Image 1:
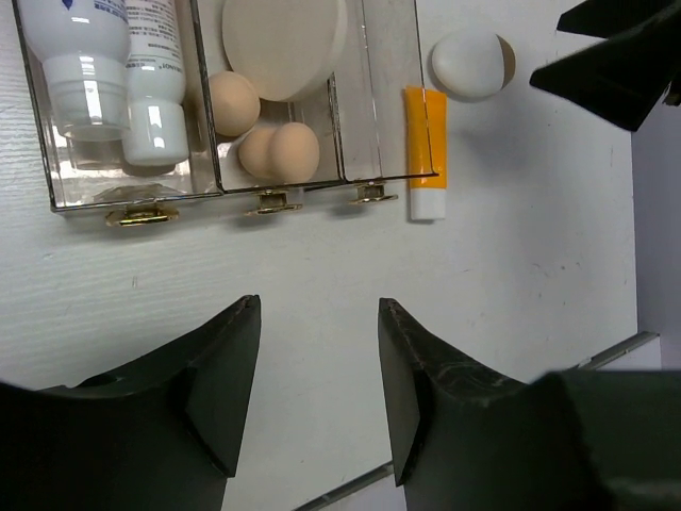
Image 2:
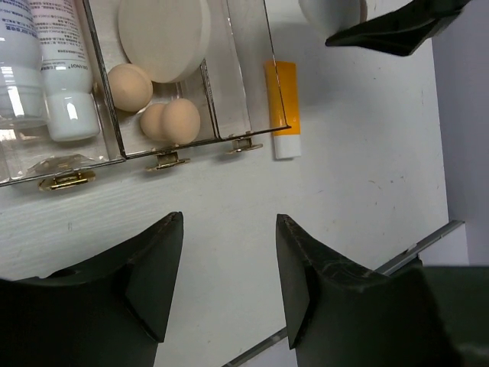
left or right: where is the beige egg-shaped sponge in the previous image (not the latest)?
left
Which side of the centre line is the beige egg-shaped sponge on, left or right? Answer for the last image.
left
